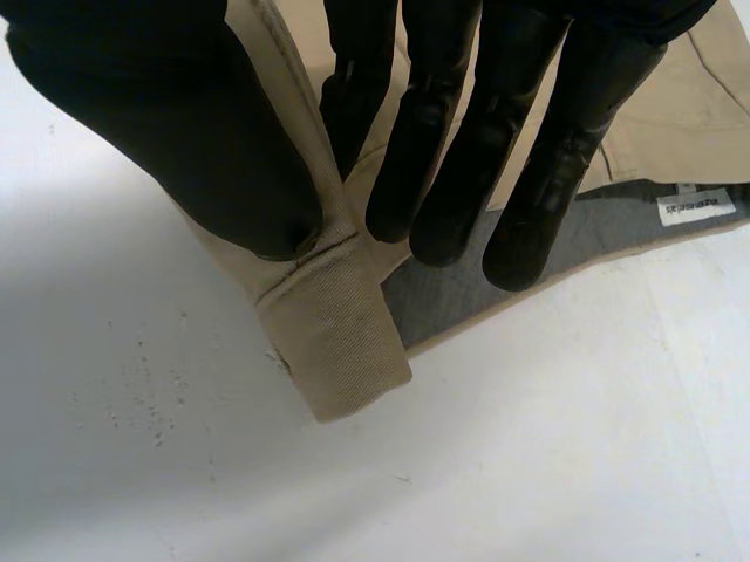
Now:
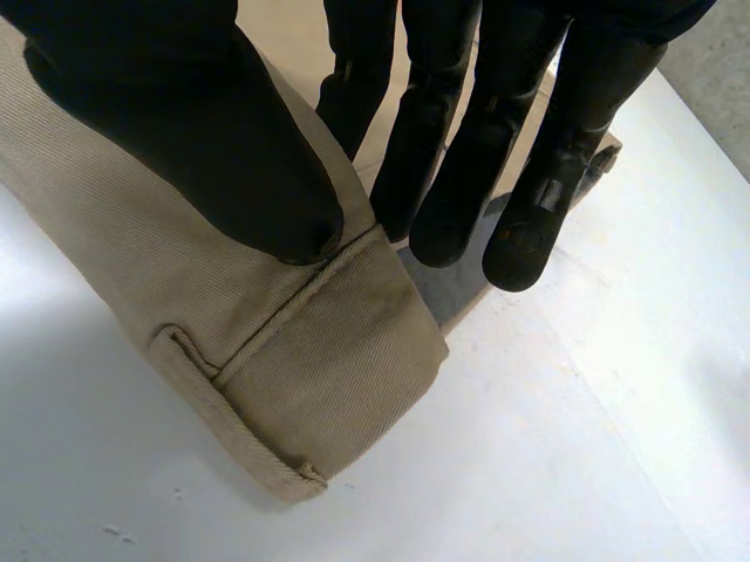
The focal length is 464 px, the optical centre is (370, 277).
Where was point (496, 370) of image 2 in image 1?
[589, 324]
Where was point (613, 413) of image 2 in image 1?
[691, 394]
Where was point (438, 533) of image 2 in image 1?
[505, 439]
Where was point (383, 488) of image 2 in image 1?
[469, 391]
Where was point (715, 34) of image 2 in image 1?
out of view
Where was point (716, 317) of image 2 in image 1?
out of view
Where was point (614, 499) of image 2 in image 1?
[668, 465]
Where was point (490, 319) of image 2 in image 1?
[596, 277]
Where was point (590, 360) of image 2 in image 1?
[683, 340]
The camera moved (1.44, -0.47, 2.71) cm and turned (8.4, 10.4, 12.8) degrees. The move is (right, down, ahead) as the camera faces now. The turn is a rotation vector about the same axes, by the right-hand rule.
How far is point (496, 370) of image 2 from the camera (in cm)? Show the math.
In image 1: (589, 324)
Lens distortion: small
With the camera's turn undone = (589, 324) rotated by (-8.4, -10.4, -12.8) degrees = (508, 350)
Parallax in y = 350 − 370 = -20 px
Pixels from centre = 350 − 277 = 73 px
Depth = (focal length × move down − pixels from centre × move ahead) / parallax = (464 × (-0.47) − 73 × 2.71) / (-20) = (-218.08 − 197.83) / (-20) = -415.91 / (-20) = 20.8 cm
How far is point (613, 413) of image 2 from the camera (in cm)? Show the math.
In image 1: (691, 394)
Lens distortion: small
With the camera's turn undone = (691, 394) rotated by (-8.4, -10.4, -12.8) degrees = (611, 391)
Parallax in y = 391 − 413 = -22 px
Pixels from centre = 391 − 277 = 114 px
Depth = (focal length × move down − pixels from centre × move ahead) / parallax = (464 × (-0.47) − 114 × 2.71) / (-22) = (-218.08 − 308.94) / (-22) = -527.02 / (-22) = 24.0 cm
